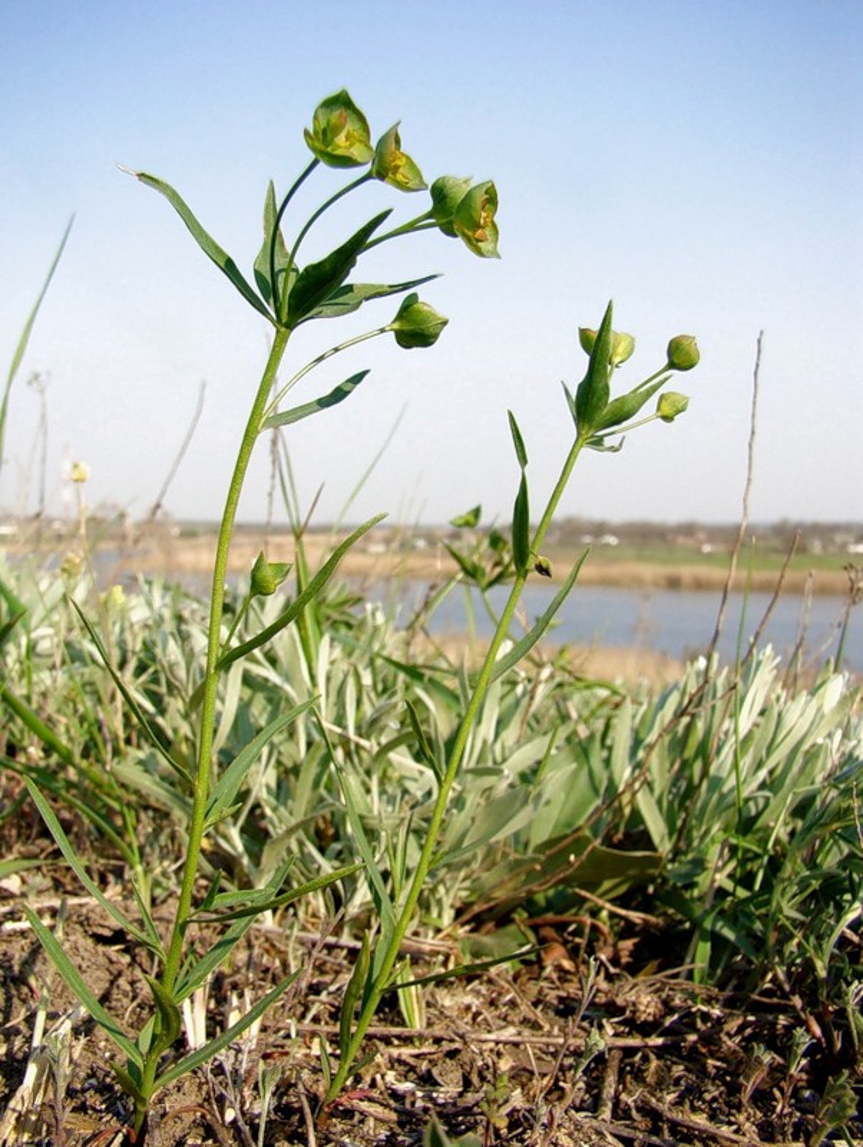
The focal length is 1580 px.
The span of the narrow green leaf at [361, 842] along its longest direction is 5.8 cm.
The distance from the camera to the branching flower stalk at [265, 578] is 34.8 cm.
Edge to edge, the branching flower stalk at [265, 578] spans 8.0 cm.
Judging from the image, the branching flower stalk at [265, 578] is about 23.4 cm long.
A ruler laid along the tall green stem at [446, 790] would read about 16.8 cm.
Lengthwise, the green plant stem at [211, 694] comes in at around 18.1 cm.
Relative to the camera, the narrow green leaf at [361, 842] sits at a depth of 38.2 cm.
